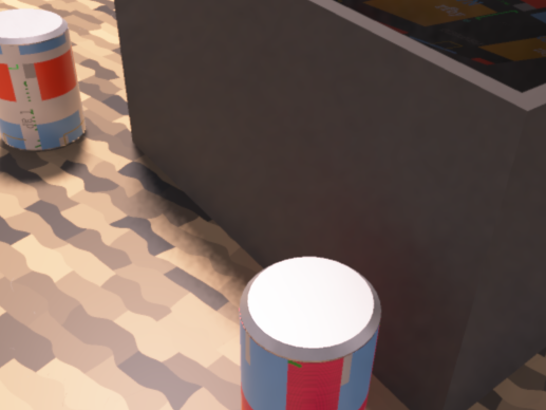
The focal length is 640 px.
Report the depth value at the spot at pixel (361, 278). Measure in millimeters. 307
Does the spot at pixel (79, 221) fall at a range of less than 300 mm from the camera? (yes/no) No.
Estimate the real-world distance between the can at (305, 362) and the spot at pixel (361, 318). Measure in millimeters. 33
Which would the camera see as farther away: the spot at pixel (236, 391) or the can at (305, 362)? spot at pixel (236, 391)
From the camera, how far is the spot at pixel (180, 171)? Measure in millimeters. 561
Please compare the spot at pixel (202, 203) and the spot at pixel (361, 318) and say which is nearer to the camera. spot at pixel (361, 318)
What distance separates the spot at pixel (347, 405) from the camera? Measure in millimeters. 300
